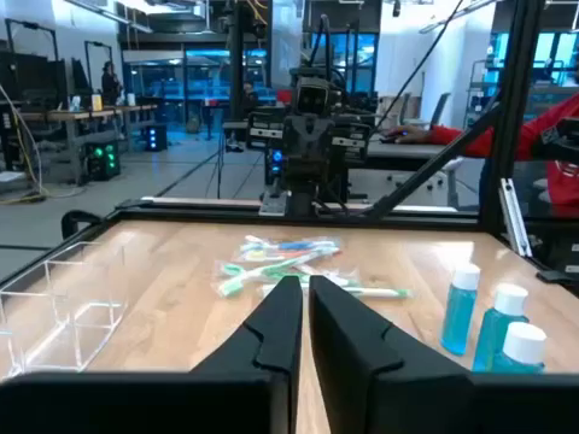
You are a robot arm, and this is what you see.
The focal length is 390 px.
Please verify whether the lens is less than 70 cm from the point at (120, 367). Yes
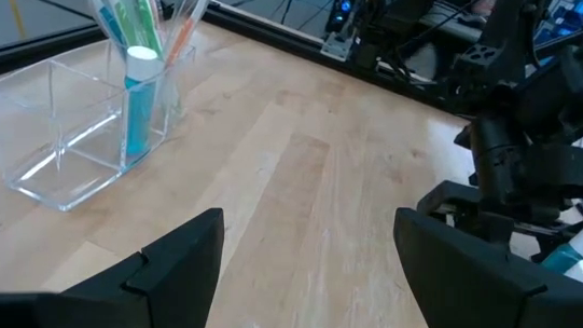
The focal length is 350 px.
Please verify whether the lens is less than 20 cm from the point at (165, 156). No
